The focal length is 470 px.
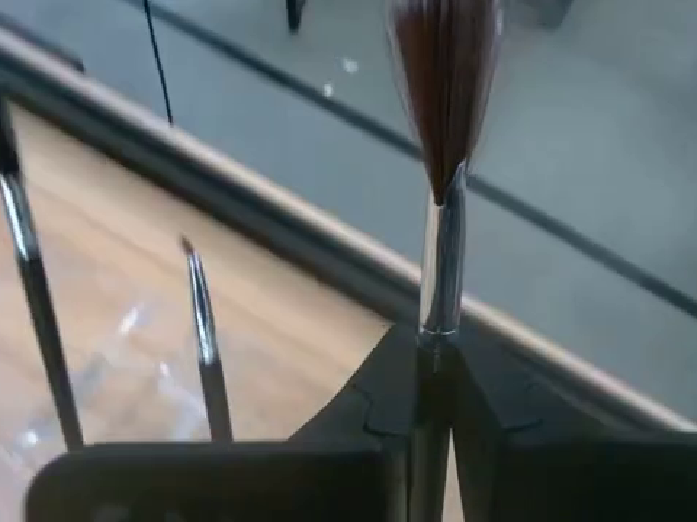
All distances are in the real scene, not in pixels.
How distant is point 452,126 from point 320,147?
4.881 feet

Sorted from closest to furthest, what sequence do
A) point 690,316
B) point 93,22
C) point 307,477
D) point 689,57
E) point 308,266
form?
point 307,477 < point 308,266 < point 690,316 < point 93,22 < point 689,57

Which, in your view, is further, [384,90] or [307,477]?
[384,90]

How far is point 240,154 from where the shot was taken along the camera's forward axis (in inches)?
57.21

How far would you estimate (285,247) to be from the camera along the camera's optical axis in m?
0.249

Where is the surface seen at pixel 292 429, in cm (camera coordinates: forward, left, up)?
(21.2, 2.5, -7.5)

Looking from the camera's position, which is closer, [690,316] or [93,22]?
[690,316]

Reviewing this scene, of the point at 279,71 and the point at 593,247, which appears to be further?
the point at 279,71

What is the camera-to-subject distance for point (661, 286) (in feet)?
4.926

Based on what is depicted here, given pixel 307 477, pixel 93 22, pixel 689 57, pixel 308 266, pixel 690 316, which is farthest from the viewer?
pixel 689 57

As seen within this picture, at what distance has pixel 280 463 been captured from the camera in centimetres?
3.4

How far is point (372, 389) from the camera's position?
0.234 feet

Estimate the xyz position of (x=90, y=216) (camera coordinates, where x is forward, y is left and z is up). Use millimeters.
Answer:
(249, 131, 23)

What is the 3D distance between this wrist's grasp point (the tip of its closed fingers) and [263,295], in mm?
150

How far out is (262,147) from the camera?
1.481 meters

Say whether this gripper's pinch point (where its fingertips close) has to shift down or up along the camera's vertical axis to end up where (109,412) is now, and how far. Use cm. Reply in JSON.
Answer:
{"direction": "down", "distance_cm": 4.4}

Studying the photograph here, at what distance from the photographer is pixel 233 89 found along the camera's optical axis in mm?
1581

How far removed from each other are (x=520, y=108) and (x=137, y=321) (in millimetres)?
1909

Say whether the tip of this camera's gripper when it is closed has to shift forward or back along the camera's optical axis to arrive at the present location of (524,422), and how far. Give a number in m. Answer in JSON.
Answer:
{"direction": "back", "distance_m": 0.047}

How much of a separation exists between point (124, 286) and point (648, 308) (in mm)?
1621

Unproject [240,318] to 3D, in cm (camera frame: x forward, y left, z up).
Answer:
(23.6, 5.3, -2.8)

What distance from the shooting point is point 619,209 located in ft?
5.429

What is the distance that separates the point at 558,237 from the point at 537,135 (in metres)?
0.478

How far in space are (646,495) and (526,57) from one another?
234.3cm

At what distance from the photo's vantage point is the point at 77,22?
1.622m

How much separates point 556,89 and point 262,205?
2074 mm

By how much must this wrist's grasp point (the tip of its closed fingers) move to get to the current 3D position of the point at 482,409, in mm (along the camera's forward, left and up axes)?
(-40, -2, -3)
